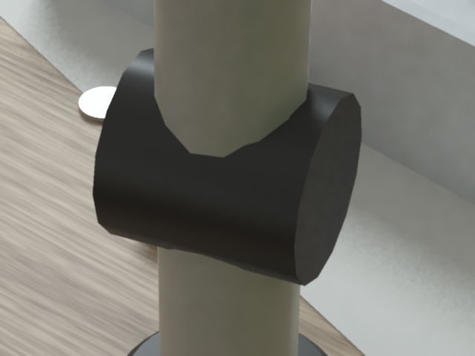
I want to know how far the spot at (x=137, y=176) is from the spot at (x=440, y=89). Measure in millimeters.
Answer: Best guess: 231 millimeters.
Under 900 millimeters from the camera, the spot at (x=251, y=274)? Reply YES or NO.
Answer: YES
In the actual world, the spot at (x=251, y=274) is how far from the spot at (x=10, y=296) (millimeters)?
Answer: I'd say 176 millimeters.
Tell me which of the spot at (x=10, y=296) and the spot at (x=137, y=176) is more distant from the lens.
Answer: The spot at (x=10, y=296), it's more distant.
